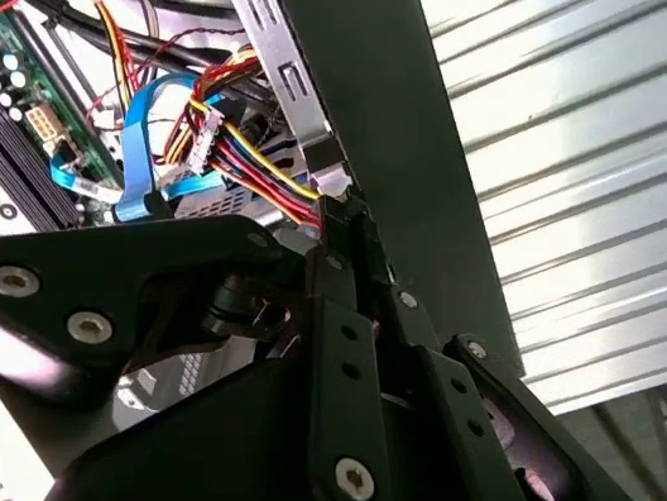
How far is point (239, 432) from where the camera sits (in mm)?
72

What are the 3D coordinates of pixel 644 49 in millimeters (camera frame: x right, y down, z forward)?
(198, -128, 333)

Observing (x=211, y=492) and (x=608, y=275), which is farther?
(x=608, y=275)

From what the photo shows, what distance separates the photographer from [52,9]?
0.792 feet

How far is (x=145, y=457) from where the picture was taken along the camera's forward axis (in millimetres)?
62

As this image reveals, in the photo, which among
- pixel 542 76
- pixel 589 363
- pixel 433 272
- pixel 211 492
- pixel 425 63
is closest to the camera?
pixel 211 492

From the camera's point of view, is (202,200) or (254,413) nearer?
(254,413)

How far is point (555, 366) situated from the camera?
467mm

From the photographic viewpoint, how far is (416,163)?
0.17m

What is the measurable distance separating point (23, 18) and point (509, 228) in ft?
1.17

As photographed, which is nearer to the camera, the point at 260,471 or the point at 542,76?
the point at 260,471

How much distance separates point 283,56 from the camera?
0.506 ft

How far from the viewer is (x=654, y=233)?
1.325 feet

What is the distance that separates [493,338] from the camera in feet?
0.69

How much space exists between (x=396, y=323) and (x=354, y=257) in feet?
0.10

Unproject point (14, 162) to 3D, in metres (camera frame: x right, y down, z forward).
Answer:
(-0.210, -0.058, 0.317)

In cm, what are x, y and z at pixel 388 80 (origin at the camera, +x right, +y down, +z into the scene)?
(1.7, -5.2, 15.7)

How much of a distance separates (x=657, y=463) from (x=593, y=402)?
104.8 centimetres

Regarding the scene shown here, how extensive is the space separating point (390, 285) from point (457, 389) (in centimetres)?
3.8

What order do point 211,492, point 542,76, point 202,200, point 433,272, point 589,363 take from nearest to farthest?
1. point 211,492
2. point 433,272
3. point 202,200
4. point 542,76
5. point 589,363

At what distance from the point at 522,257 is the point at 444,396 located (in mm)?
345

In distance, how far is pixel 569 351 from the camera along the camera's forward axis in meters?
0.46

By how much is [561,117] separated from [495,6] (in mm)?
89
